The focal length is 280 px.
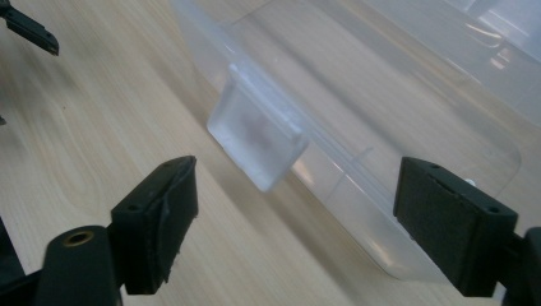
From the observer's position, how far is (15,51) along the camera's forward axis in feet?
0.975

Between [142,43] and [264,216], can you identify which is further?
[142,43]

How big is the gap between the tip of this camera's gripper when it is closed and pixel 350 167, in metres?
0.051

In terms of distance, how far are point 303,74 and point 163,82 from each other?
14.3 centimetres

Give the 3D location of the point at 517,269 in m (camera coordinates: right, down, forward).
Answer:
(0.057, 0.027, 0.063)

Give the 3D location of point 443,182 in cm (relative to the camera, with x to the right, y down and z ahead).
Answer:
(4.9, 0.8, 7.8)

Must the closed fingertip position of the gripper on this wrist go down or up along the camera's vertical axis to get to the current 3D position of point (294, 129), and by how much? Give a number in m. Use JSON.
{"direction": "up", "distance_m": 0.022}

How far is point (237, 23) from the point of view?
313mm

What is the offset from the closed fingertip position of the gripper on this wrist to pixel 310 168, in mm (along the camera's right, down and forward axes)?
(24, 4, 111)

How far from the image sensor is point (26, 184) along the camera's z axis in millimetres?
242

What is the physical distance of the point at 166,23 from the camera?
1.027 ft

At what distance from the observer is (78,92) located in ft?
0.913

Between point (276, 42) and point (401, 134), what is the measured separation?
0.530 ft

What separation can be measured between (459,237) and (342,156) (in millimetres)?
81

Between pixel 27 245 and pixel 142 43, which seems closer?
pixel 27 245

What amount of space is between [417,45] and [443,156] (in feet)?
0.430

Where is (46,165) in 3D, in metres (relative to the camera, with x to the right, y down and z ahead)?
(-0.202, 0.010, 0.249)

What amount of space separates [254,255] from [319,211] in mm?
65

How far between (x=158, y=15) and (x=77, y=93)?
125 mm

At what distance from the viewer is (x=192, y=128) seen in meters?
0.263

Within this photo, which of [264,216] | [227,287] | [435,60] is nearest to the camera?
[227,287]

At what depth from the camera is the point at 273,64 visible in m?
0.291

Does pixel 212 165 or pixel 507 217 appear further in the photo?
pixel 212 165

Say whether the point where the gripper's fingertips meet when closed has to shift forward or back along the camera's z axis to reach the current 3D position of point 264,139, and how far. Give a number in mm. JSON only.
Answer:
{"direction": "forward", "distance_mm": 70}

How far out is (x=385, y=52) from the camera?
0.298m

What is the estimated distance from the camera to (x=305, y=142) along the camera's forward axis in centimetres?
16.0

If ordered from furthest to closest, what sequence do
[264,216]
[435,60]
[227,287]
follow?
1. [435,60]
2. [264,216]
3. [227,287]
